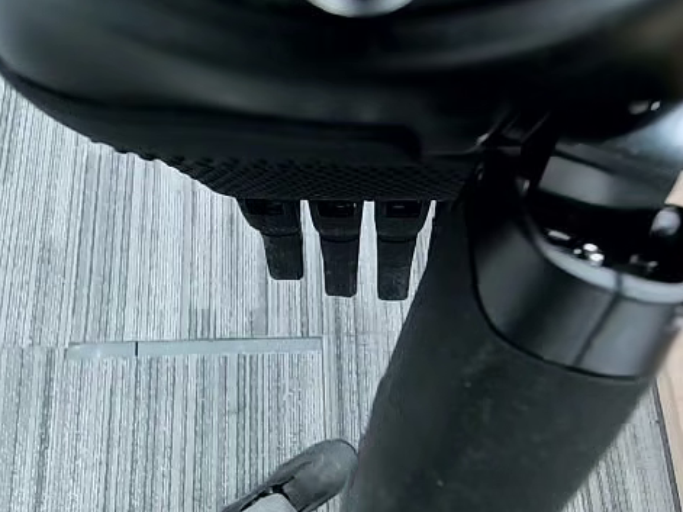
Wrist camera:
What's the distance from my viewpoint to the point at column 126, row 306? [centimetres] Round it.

~56cm

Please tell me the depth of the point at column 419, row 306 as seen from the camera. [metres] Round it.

~0.07m

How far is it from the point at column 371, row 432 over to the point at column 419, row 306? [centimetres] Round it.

~3cm

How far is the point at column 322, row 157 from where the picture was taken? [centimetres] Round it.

~7cm

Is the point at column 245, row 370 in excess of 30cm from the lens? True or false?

true

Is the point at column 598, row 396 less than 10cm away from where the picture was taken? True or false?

true

